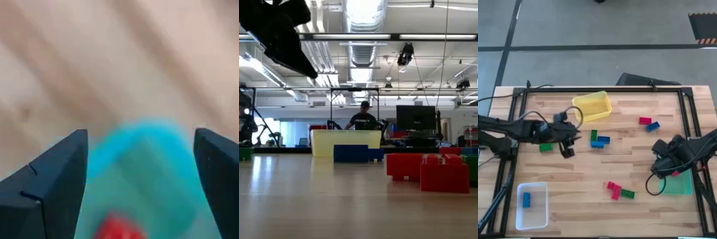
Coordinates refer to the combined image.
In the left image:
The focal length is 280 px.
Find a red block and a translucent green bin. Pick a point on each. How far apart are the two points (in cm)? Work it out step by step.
Red block: at (118, 234), depth ≈ 21.8 cm
Translucent green bin: at (139, 176), depth ≈ 23.5 cm
Gap in the image plane ≈ 4.5 cm
Depth gap = 23.5 − 21.8 = 1.7 cm
Total distance = √(gap in the image plane² + depth gap²) = √(4.5² + 1.7²) = 4.8 cm
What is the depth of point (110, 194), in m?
0.230
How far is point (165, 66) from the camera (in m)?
0.238
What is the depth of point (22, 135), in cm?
21.7
